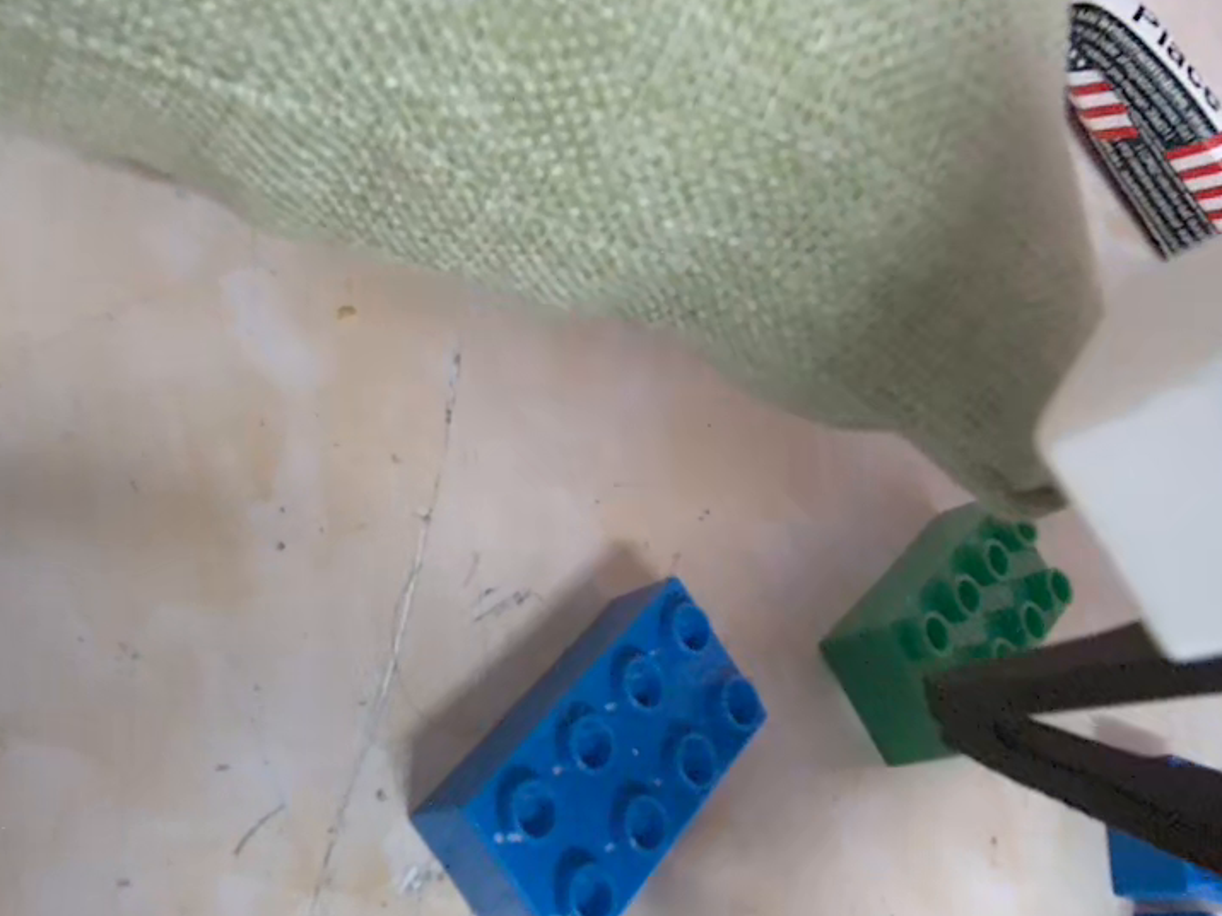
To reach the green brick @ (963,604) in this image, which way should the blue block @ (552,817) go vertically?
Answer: up
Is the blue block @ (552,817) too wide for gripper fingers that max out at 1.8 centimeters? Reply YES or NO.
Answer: YES
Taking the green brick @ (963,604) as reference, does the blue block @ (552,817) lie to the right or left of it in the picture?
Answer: left
